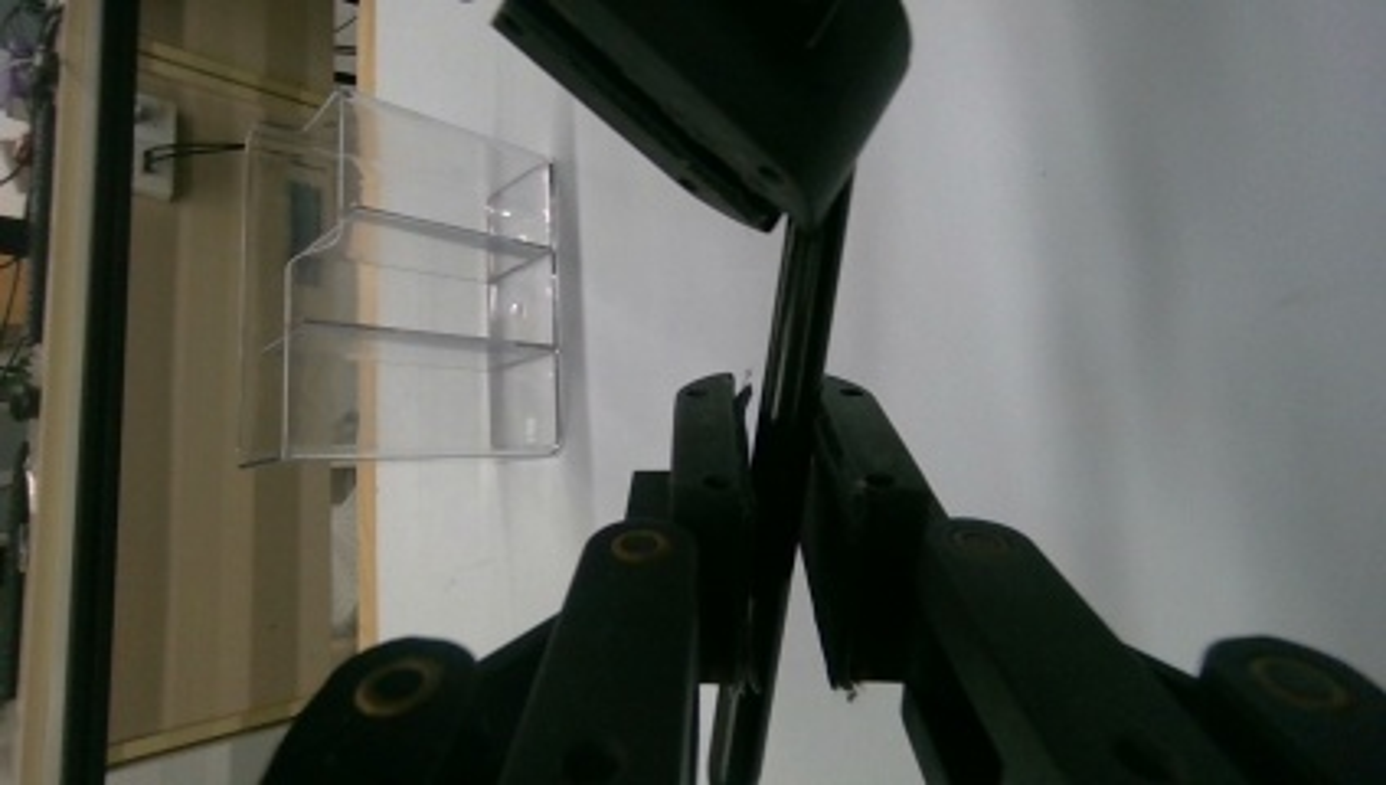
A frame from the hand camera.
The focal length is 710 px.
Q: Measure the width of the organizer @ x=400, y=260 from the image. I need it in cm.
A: around 11.6 cm
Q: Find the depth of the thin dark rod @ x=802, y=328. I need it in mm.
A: around 80 mm
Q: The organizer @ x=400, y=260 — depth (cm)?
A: around 24.7 cm
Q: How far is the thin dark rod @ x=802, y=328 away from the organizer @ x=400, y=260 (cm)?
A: around 20.6 cm
